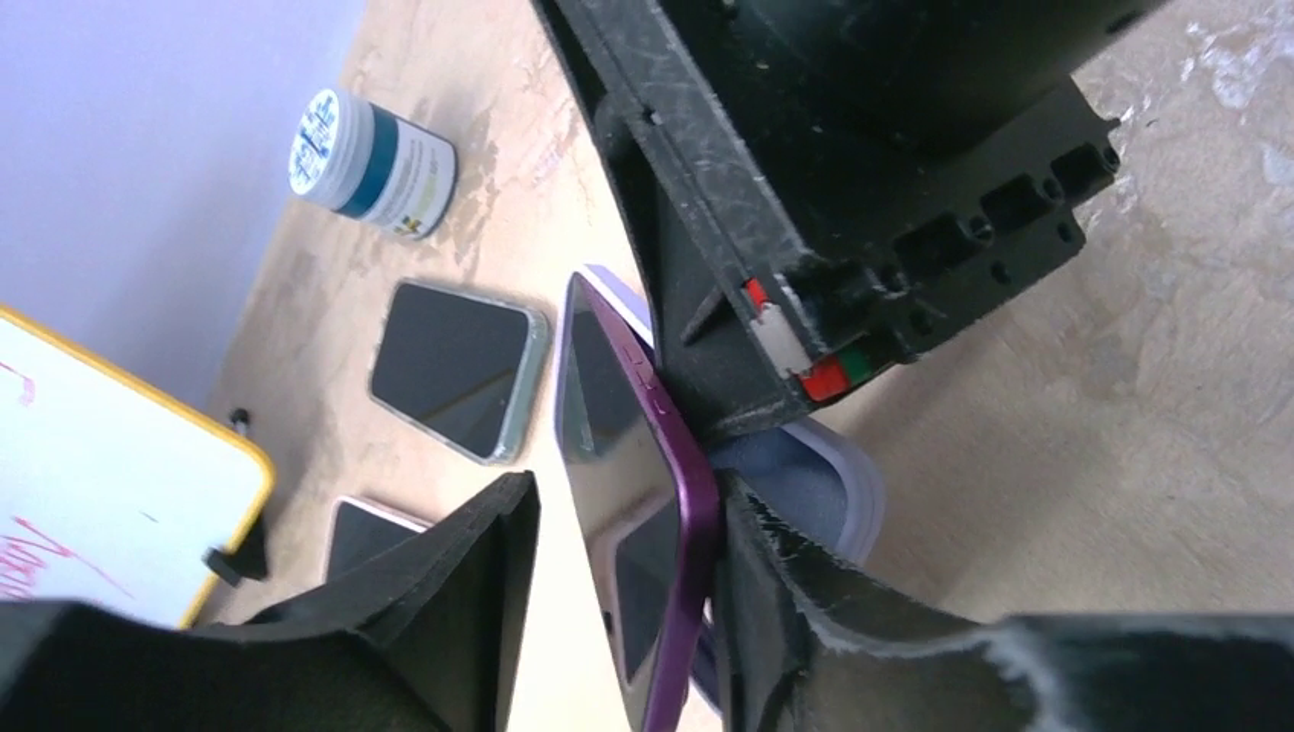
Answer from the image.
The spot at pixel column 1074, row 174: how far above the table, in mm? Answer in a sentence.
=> It's 68 mm up.
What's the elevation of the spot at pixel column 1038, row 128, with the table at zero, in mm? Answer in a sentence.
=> Its height is 81 mm.
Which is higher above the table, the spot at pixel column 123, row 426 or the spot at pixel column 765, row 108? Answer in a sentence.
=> It's the spot at pixel column 765, row 108.
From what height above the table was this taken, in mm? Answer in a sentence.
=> It's 187 mm up.
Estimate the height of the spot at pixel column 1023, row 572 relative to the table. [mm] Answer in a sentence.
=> It's 0 mm up.
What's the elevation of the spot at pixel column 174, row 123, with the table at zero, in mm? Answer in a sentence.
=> Its height is 87 mm.
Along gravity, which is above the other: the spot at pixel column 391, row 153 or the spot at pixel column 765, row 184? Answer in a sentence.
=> The spot at pixel column 765, row 184 is higher.
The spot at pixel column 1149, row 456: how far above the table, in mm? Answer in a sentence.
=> Its height is 0 mm.
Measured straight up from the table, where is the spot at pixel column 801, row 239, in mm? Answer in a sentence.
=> Its height is 123 mm.
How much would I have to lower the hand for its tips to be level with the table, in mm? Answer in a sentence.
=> The drop is 78 mm.
